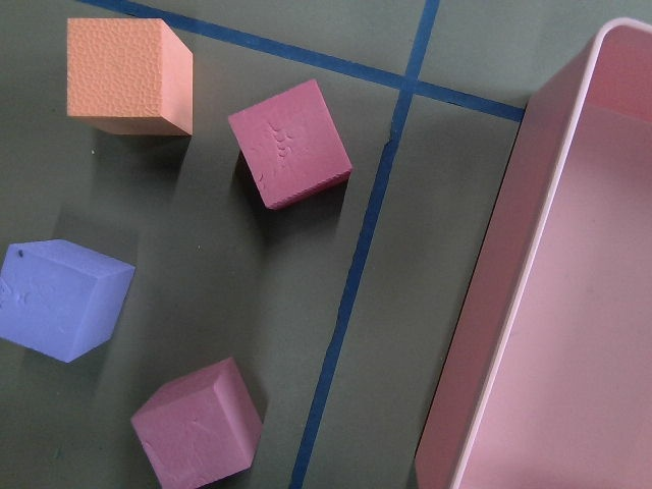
<question>How far is the spot at x=290, y=176 from where the picture was taken? Use inches. Return JSON.</question>
<answer>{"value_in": 11.6}</answer>
<question>How far from the camera would you say the spot at x=60, y=224 is? Use inches. Return JSON.</question>
<answer>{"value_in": 14.0}</answer>
<question>What is the distance between the camera and the spot at x=72, y=437? Use inches. Return JSON.</question>
<answer>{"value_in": 14.4}</answer>
<question>what's the real distance the spot at x=475, y=418 to the spot at x=158, y=324
Use inches. Return JSON.</question>
<answer>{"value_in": 9.3}</answer>
<question>What's the camera depth reading for the spot at x=158, y=324? Use inches. Return JSON.</question>
<answer>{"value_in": 14.2}</answer>
